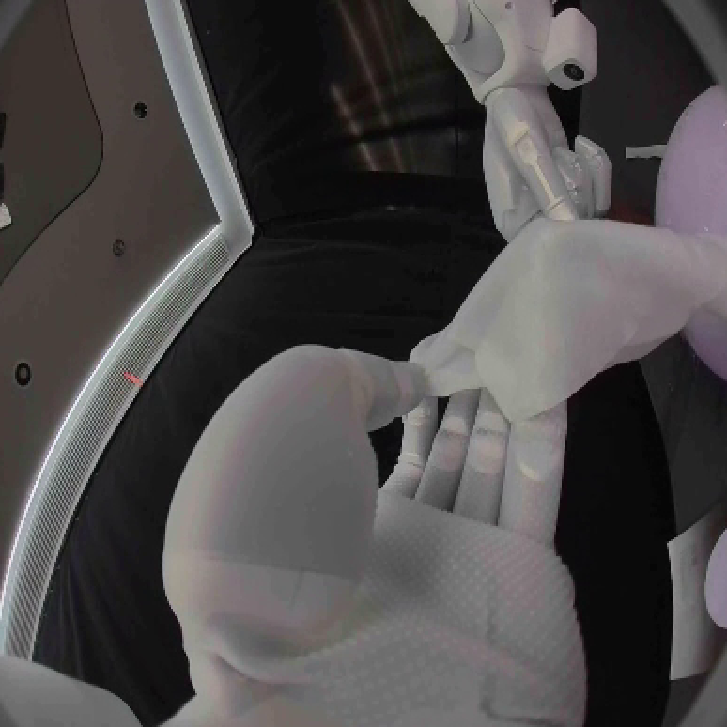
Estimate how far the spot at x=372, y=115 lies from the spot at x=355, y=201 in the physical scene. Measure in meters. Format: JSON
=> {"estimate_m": 0.38}
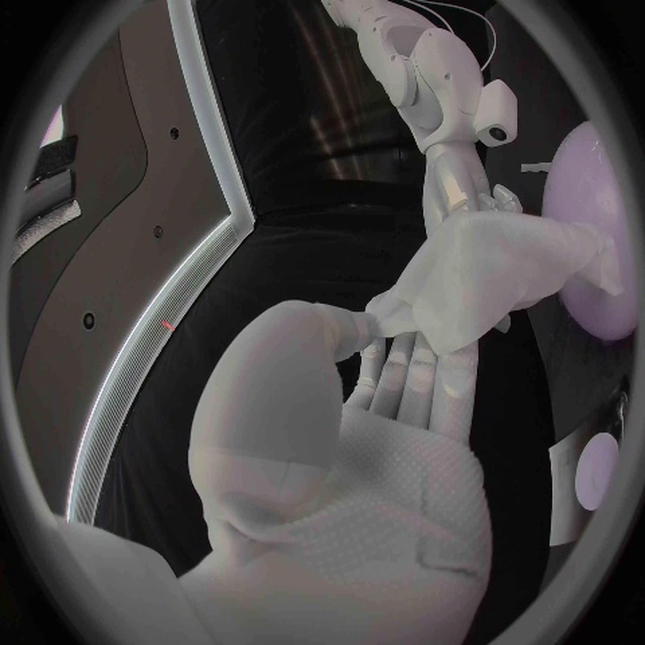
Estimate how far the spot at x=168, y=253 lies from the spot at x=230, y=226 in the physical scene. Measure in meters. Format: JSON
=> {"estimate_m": 0.56}
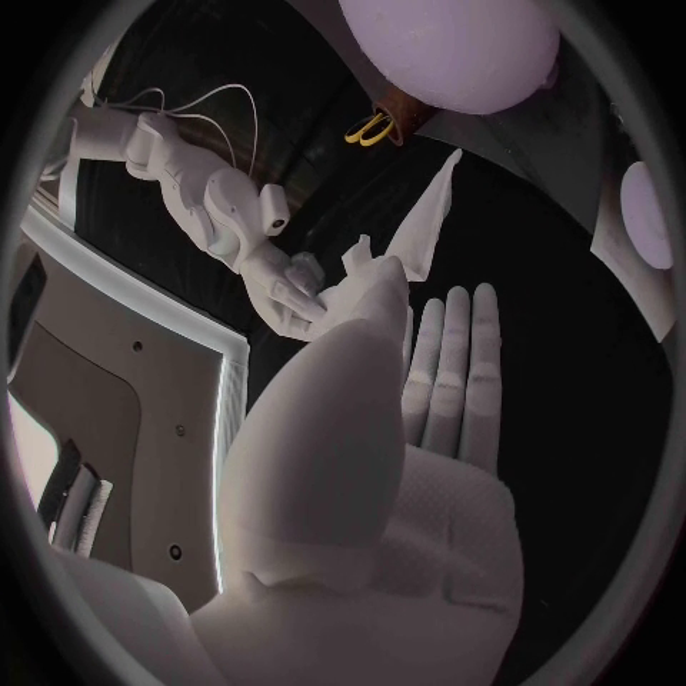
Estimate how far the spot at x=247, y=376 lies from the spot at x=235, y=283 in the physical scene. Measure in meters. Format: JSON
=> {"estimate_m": 0.64}
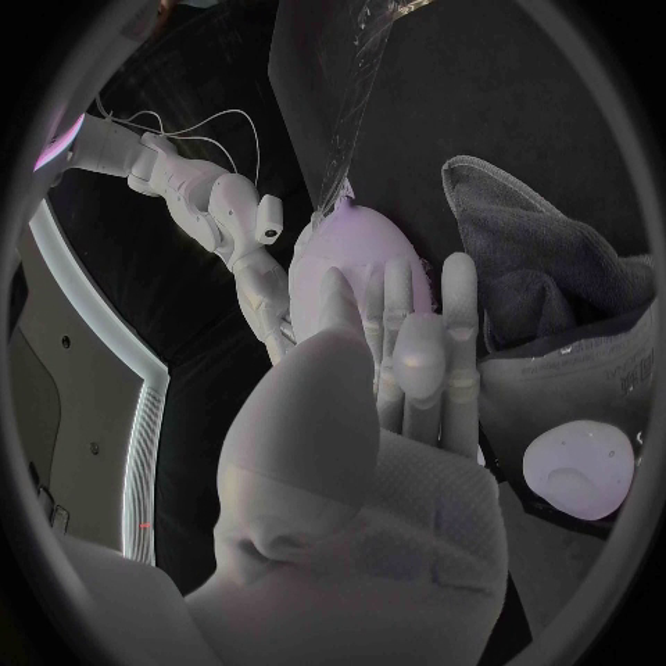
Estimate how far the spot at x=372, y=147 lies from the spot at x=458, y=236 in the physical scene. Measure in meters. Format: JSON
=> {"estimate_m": 0.13}
